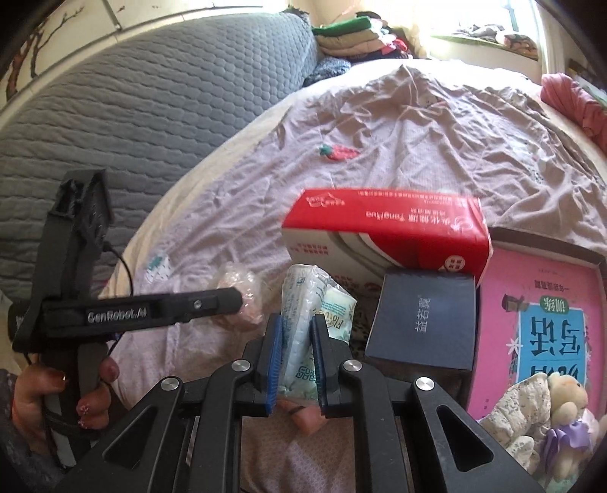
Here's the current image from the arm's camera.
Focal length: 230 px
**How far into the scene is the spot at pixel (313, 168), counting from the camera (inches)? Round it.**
approximately 16 inches

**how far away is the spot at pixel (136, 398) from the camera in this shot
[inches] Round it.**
approximately 8 inches

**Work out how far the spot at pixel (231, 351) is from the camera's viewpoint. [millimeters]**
approximately 224 millimeters

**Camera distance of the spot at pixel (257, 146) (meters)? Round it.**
approximately 0.52 meters

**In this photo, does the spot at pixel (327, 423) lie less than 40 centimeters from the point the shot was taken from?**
yes

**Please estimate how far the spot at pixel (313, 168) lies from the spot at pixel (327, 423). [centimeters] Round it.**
approximately 38 centimeters

